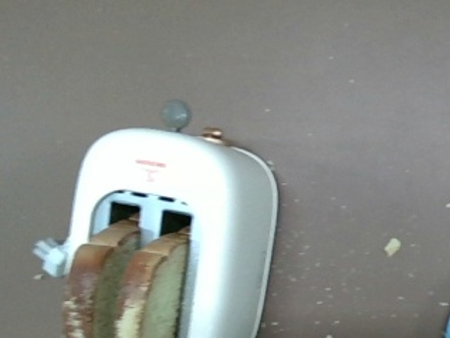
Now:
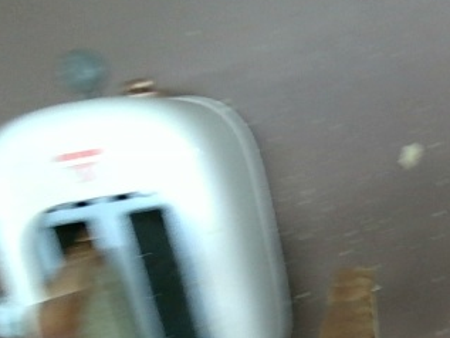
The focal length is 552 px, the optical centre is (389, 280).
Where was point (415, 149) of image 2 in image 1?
[398, 243]
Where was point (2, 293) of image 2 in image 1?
[63, 241]
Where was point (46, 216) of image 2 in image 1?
[115, 195]
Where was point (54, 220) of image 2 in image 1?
[119, 199]
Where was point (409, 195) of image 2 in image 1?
[382, 275]
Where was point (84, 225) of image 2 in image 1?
[137, 209]
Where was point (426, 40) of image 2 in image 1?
[431, 168]
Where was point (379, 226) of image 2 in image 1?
[352, 291]
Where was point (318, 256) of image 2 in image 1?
[298, 297]
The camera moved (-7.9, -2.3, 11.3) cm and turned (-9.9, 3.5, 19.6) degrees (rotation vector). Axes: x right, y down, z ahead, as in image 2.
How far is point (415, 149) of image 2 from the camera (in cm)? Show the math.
Match in image 1: (398, 243)
Lens distortion: small
Without the rotation = (398, 243) rotated by (9.9, -3.5, -19.6) degrees = (335, 152)
Shift in x = 335 - 415 = -80 px
Pixels from centre = 335 - 389 = -54 px
Depth = (focal length × move right - pixels from centre × move ahead) / shift = (552 × (-7.9) - (-54) × 11.3) / (-80) = (-4360.8 - (-610.2)) / (-80) = -3750.6 / (-80) = 46.9 cm
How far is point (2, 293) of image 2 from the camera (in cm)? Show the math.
Match in image 1: (63, 241)
Lens distortion: too large to triangulate
Depth by eye ≈ 45.5 cm
